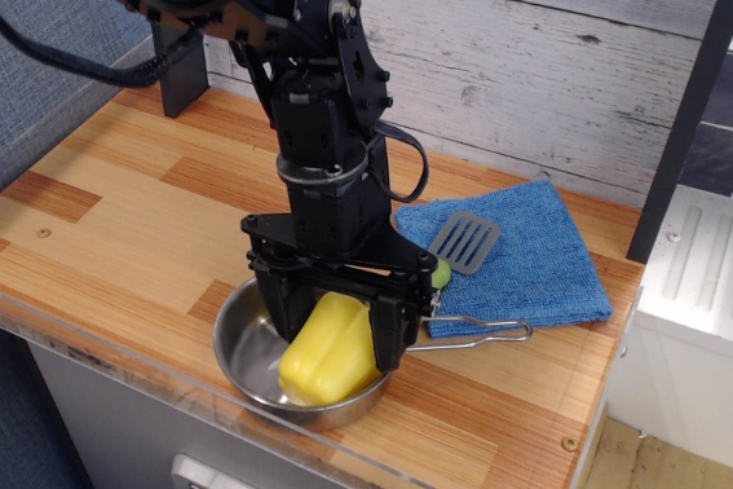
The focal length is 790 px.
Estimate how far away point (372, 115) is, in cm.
33.2
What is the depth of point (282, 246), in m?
0.39
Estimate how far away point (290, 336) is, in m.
0.41
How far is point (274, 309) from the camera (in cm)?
40.0
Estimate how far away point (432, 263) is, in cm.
34.4
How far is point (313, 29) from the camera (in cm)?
27.3
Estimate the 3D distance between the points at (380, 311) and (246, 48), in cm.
13.0
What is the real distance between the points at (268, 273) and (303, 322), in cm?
4.6
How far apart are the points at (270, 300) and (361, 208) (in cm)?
7.4
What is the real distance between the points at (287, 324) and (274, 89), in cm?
13.3
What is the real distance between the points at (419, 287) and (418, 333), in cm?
4.4
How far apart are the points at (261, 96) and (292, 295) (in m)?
0.12
